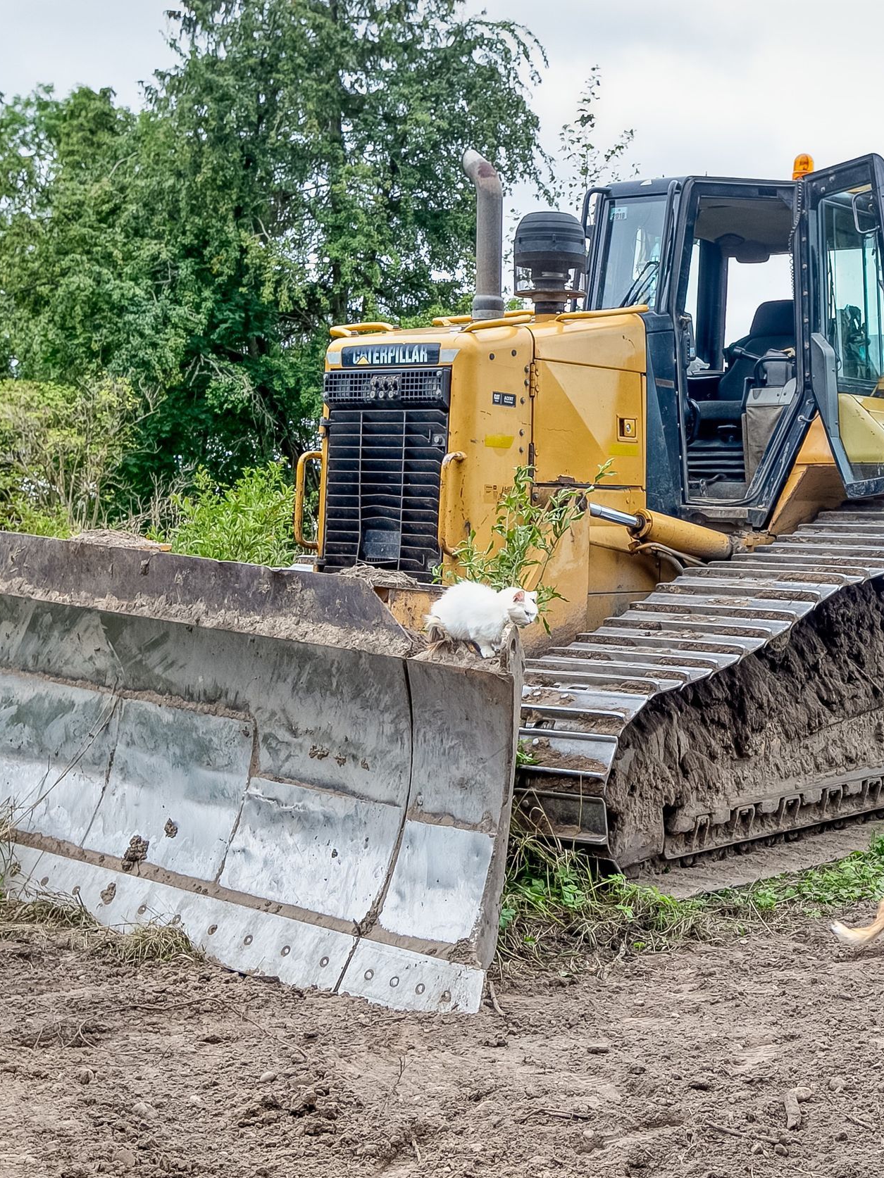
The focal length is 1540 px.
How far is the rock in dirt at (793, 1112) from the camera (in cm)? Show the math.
Edges: (790, 1090), (795, 1129)
Real size ≈ 9.9 cm
Size in the image = sqrt((795 - 790)^2 + (1129 - 1090)^2) = 39 px
Depth = focal length * real size / size in the image = 1540 * 9.9 / 39 = 390.9 cm
